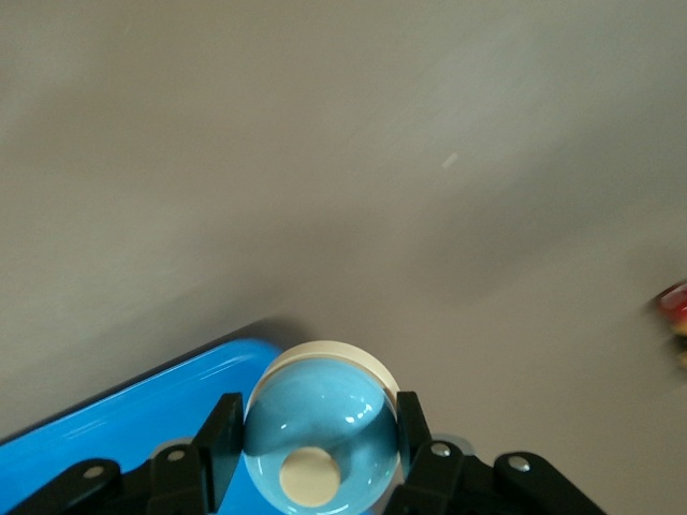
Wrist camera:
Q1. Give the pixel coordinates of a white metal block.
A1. I can't see the white metal block here.

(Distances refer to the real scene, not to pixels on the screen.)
Q2. How far does the point at (570, 128) sit from the point at (648, 184)?
A2. ~2.9 inches

Q3. Estimate how far from the lens the point at (177, 253) is.
A3. ~12.5 inches

Q4. Where in the image can you see a light blue bell?
A4. (318, 425)

